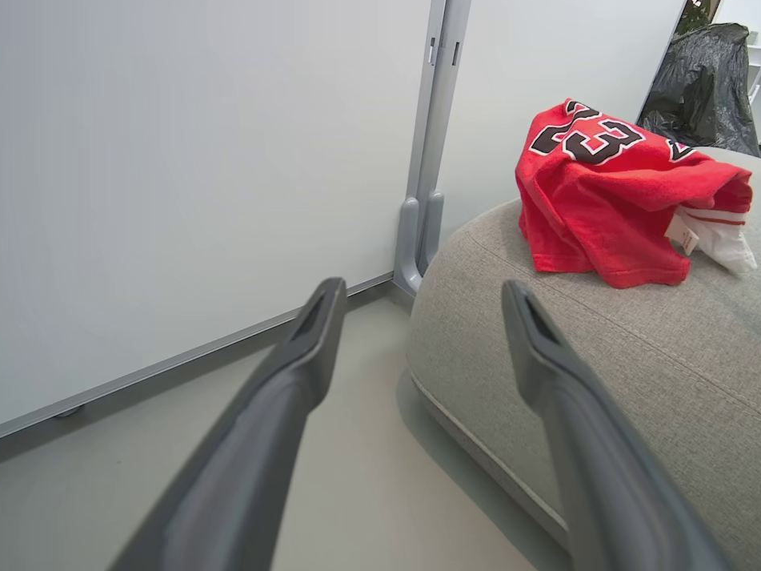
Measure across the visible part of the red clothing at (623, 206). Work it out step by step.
Physical size ≈ 13.5 cm
Edge pixels: (597, 272), (653, 134)
Size in pixels = √((653 − 597)² + (272 − 134)²) = 149 px
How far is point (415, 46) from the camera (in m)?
0.586
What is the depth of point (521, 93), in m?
0.814
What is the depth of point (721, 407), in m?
0.285
